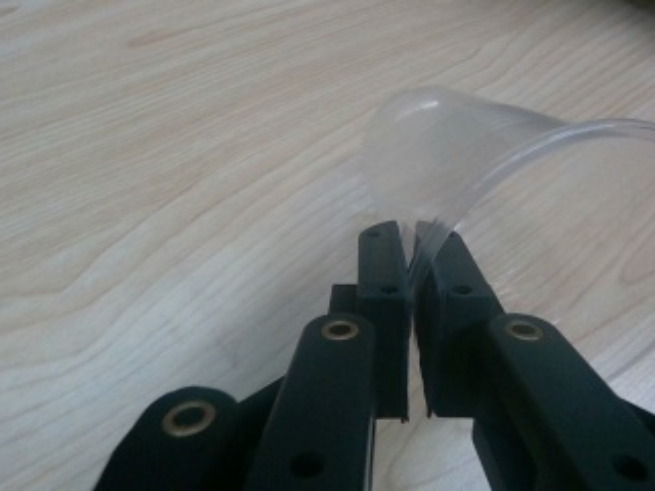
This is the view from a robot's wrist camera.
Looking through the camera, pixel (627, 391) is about 0.142 meters away.
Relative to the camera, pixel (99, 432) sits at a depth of 0.141 meters.
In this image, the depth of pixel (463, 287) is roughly 0.083 meters.
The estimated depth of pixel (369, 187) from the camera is 0.183 meters.
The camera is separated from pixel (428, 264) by 0.094 meters.
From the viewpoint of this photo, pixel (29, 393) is 0.147 meters away.
